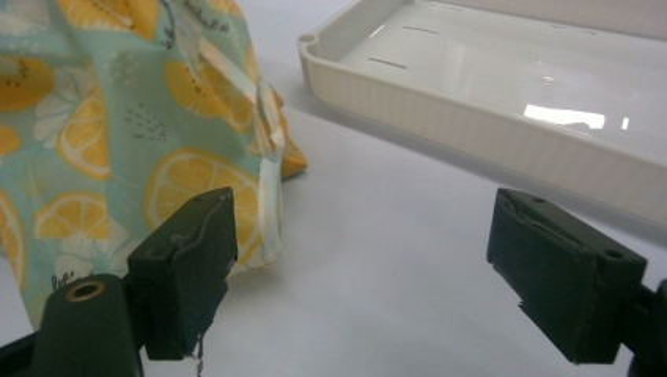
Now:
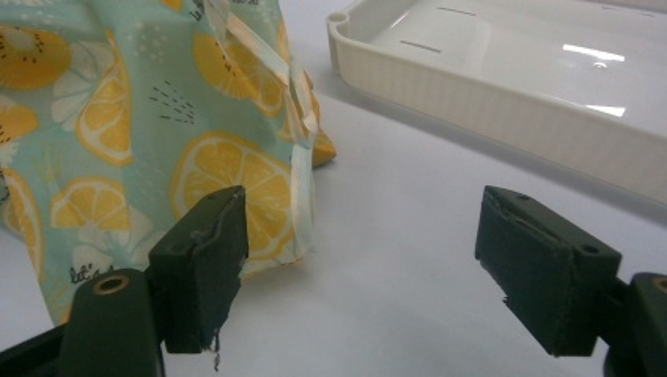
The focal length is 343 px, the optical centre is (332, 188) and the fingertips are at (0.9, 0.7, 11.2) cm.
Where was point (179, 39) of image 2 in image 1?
[151, 66]
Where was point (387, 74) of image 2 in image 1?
[356, 91]
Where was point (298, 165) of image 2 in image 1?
[265, 177]
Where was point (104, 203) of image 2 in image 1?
[90, 214]
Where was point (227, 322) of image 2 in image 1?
[211, 327]
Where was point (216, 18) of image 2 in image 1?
[187, 44]
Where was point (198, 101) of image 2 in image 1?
[170, 121]
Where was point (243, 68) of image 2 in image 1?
[215, 88]
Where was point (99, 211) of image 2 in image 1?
[88, 221]
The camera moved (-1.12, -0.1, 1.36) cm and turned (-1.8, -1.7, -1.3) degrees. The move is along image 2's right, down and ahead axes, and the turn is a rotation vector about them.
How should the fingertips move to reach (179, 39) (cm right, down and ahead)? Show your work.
Same point in image 1: (151, 66)
Lens distortion: small, but the parallax is too slight for a reliable depth
Depth ≈ 11.1 cm
Right of the camera = (x - centre x) × depth / focal length = (179 - 332) × 11.1 / 343 = -5.0 cm
Down from the camera = (y - centre y) × depth / focal length = (39 - 188) × 11.1 / 343 = -4.8 cm
From the fingertips = (right, down, depth) - fingertips = (-5.0, -4.8, 11.1) - (0.9, 0.7, 11.2) = (-5.9, -5.5, -0.1) cm
Would the fingertips close on that exact spot? no
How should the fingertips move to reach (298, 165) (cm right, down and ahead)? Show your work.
Same point in image 1: (265, 177)
Lens distortion: small
With the camera's turn undone = (265, 177) rotated by (1.8, 1.7, 1.3) degrees = (276, 165)
Shift in x = 276 - 298 = -22 px
Pixels from centre = 276 - 332 = -56 px
Depth = (focal length × move right - pixels from centre × move ahead) / shift = (343 × (-1.12) - (-56) × 1.36) / (-22) = (-384.16 - (-76.16)) / (-22) = -308 / (-22) = 14.0 cm
Right of the camera = (x - centre x) × depth / focal length = (298 - 332) × 14.0 / 343 = -1.4 cm
Down from the camera = (y - centre y) × depth / focal length = (165 - 188) × 14.0 / 343 = -0.9 cm
From the fingertips = (right, down, depth) - fingertips = (-1.4, -0.9, 14.0) - (0.9, 0.7, 11.2) = (-2.3, -1.6, 2.8) cm
Would the fingertips close on that exact spot? no
